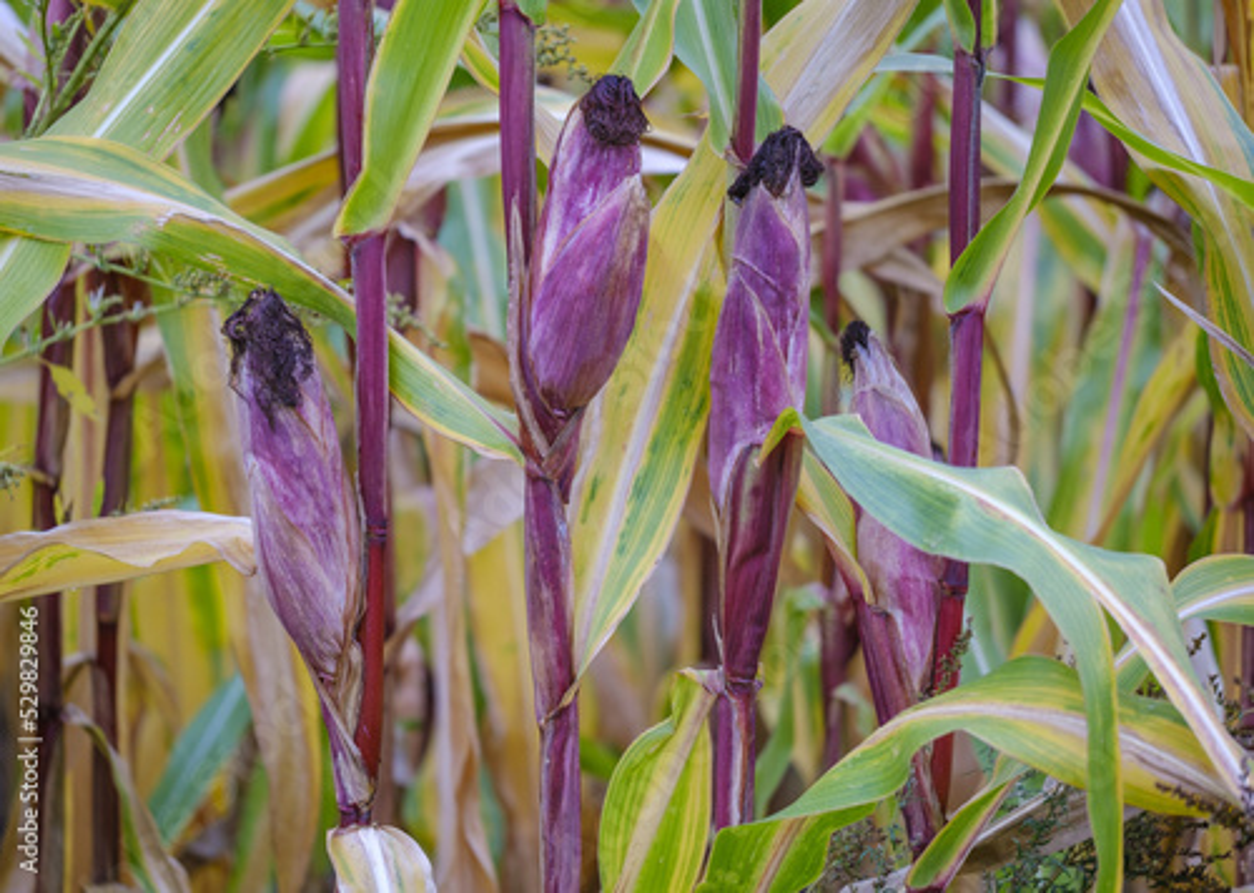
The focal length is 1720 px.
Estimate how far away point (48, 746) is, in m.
0.940
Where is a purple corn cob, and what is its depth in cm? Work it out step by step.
Pixel: (746, 425)
Edges: (721, 826), (776, 134)
Size in the image = √((776 − 721)² + (826 − 134)²) = 694 px
Actual size ≈ 28.7 cm
Distance = focal length × actual size ÷ size in the image = 1720 × 28.7 ÷ 694 = 71.1 cm
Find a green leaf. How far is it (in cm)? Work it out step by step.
Pixel: (199, 758)
Edges: (161, 839), (242, 681)
Size in the image = √((242 − 161)² + (839 − 681)²) = 178 px
Actual size ≈ 11.7 cm
Distance = focal length × actual size ÷ size in the image = 1720 × 11.7 ÷ 178 = 113.1 cm
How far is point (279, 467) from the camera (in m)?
0.699
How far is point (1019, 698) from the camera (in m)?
0.677
